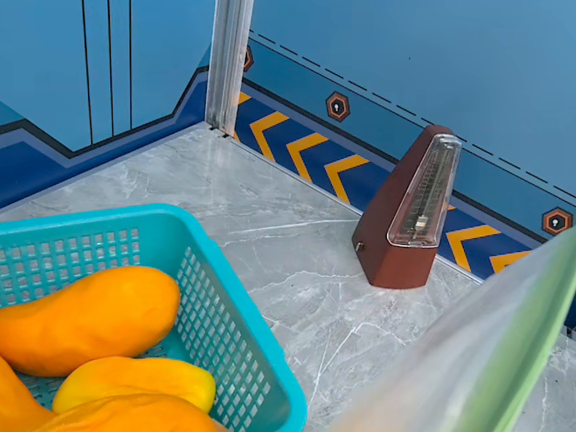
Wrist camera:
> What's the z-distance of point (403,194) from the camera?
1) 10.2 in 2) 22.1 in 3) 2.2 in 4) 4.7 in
2
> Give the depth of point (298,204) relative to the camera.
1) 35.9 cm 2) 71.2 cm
2
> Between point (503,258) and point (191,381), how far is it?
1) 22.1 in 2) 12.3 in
1
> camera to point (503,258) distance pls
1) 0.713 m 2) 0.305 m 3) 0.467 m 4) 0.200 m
1
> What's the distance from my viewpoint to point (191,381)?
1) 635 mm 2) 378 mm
2
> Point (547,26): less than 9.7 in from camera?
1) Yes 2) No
2
